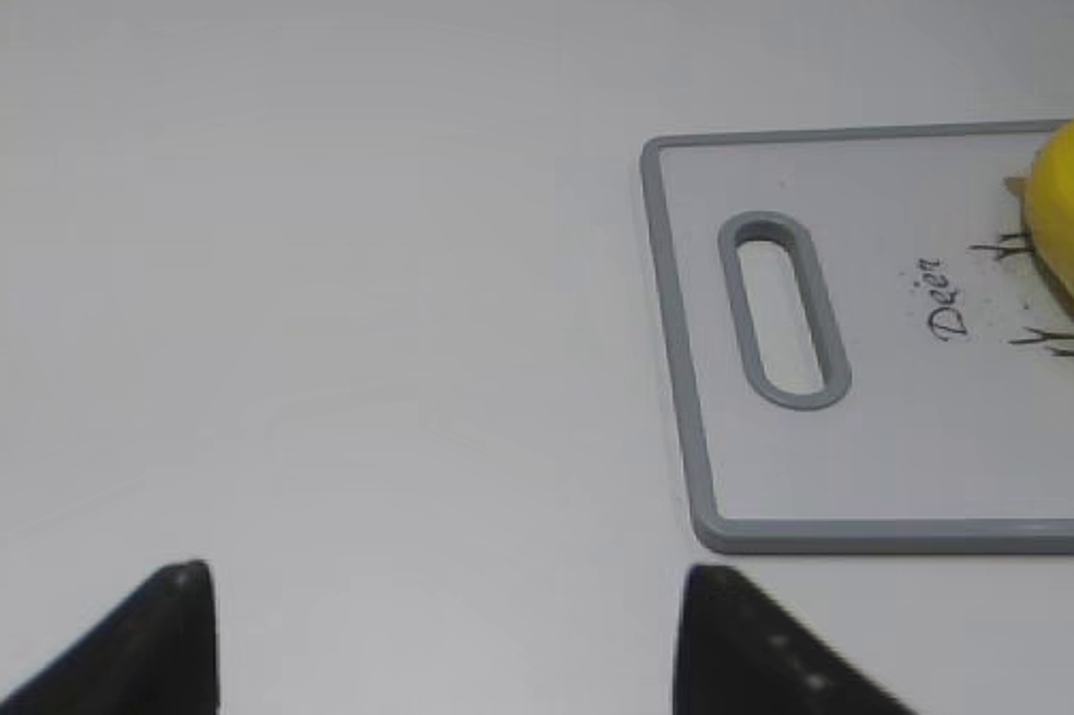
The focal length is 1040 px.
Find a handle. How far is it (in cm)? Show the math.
Position in the image: (756, 225)
Edge pixels: (735, 324), (827, 297)
Span in the image = sqrt((827 - 735)**2 + (324 - 297)**2) = 96 px
Physical span ~ 4.0 cm
Depth = focal length * physical span / span in the image = 1040 * 4.0 / 96 = 43.3 cm
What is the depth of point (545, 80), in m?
0.561
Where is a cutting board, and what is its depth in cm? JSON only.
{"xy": [942, 425], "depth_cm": 39.3}
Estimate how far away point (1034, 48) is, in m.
0.544
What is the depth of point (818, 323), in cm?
42.8
